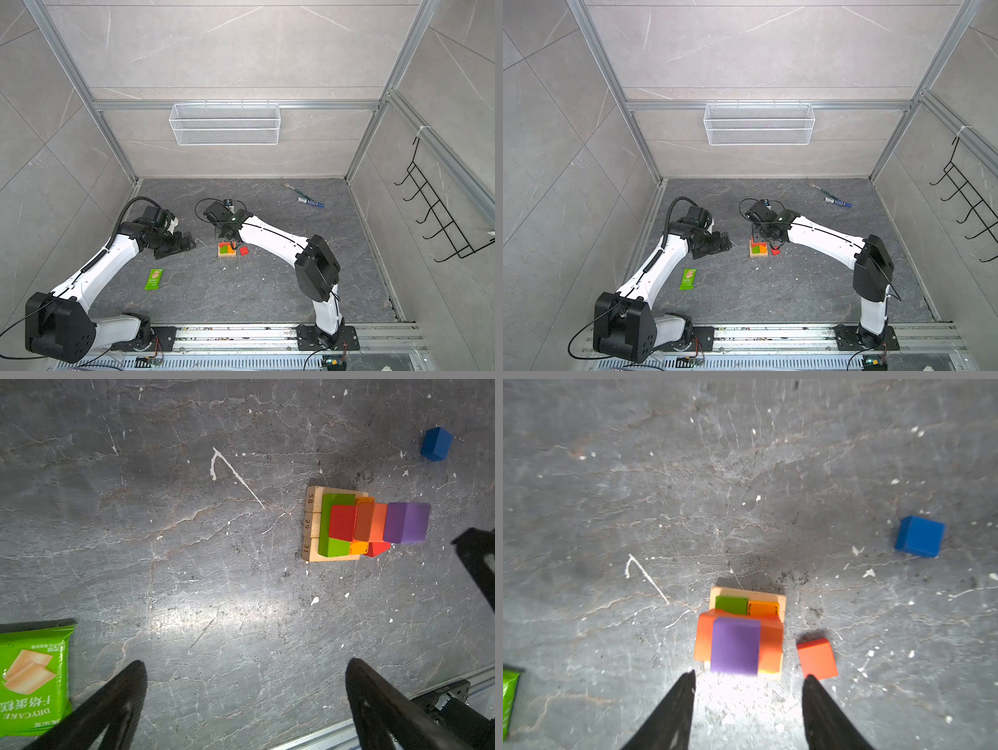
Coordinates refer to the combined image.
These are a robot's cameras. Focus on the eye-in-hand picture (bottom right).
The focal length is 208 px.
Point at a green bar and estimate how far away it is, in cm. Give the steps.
Location: (730, 603)
Endpoints: (715, 603), (747, 606)
Apparent span = sqrt((747 - 715)^2 + (606 - 603)^2) = 32 px
Actual span: about 2.9 cm
Depth = focal length * actual span / apparent span = 208 * 2.9 / 32 = 18.8 cm
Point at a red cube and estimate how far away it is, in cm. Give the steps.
Location: (817, 658)
Endpoints: (800, 664), (833, 656)
Apparent span = sqrt((833 - 800)^2 + (664 - 656)^2) = 34 px
Actual span: about 3.1 cm
Depth = focal length * actual span / apparent span = 208 * 3.1 / 34 = 19.0 cm
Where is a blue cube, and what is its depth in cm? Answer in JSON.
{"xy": [919, 535], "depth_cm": 18.9}
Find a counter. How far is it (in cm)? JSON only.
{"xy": [625, 507], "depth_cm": 23.8}
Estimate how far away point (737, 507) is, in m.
0.224
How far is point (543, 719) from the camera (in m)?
0.235
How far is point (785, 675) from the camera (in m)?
0.210
